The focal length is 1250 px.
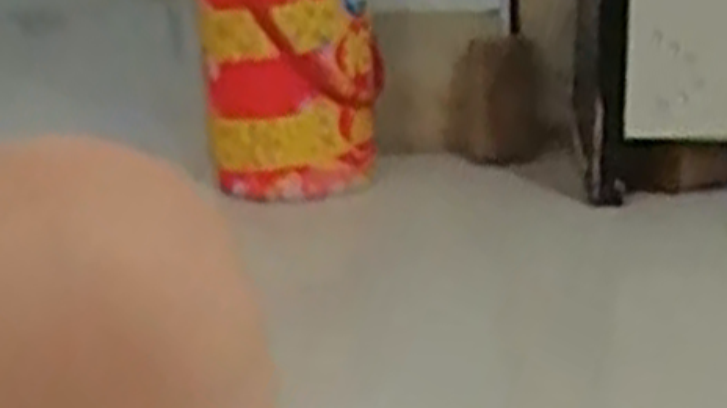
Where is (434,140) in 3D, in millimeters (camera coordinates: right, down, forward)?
(124, -111, 2174)

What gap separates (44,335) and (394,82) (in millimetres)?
1863

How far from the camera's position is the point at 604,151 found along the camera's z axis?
1.702 m

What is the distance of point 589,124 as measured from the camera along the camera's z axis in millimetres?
1766

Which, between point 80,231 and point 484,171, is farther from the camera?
point 484,171

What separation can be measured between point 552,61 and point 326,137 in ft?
1.194

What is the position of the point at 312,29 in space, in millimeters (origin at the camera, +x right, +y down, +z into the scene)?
(-72, -248, 1780)

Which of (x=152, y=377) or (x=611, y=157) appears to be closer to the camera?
(x=152, y=377)

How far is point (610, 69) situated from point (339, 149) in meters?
0.425

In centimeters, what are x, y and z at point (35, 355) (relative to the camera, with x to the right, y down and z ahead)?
(-10.0, 4.6, 38.2)

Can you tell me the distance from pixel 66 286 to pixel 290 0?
1.438 meters

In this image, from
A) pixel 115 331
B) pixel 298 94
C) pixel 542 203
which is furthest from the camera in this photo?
pixel 542 203

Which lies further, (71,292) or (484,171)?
(484,171)

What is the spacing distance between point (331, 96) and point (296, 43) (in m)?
0.095

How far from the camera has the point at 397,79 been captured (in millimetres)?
2206

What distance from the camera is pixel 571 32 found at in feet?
5.947

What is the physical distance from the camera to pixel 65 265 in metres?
0.380

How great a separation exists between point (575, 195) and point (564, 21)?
0.256 m

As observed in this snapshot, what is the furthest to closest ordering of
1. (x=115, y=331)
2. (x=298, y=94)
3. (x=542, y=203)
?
1. (x=542, y=203)
2. (x=298, y=94)
3. (x=115, y=331)

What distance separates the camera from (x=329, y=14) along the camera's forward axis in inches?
69.64

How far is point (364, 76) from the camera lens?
1812mm

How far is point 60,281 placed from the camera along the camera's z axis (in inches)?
14.95

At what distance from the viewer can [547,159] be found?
1903 mm
